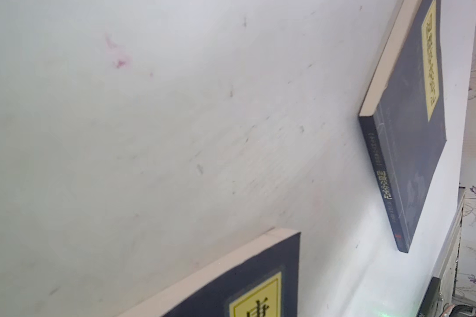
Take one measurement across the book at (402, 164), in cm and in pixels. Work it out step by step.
True span ≈ 18.6 cm
Edges: (399, 10), (405, 252)
Span in the image = √((405 - 399)² + (252 - 10)²) = 242 px
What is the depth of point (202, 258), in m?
0.102
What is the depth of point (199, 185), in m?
0.100
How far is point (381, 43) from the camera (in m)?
0.183
